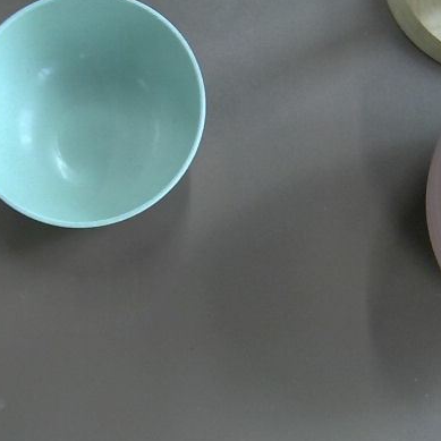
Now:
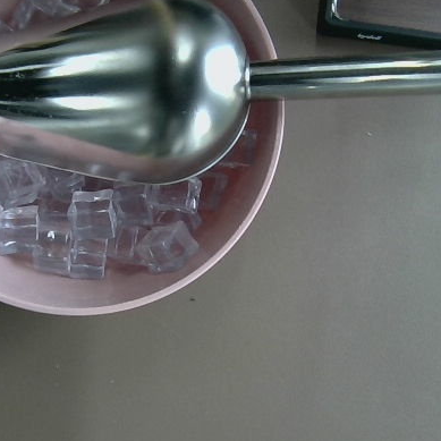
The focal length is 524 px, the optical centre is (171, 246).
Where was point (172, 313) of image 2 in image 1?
out of view
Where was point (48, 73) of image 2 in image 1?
out of view
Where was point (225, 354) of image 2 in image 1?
out of view
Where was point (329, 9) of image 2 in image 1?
out of view
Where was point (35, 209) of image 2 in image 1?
out of view
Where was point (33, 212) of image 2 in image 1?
out of view
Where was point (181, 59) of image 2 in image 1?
out of view
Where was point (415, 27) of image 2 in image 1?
out of view
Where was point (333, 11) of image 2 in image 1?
out of view
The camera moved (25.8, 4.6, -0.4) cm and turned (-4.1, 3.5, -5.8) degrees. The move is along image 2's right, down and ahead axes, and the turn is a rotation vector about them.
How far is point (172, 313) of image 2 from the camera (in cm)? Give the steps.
In image 1: out of view, so can't triangulate
Depth ≈ 34.8 cm
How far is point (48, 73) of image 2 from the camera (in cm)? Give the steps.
In image 1: out of view, so can't triangulate
Depth ≈ 24.9 cm
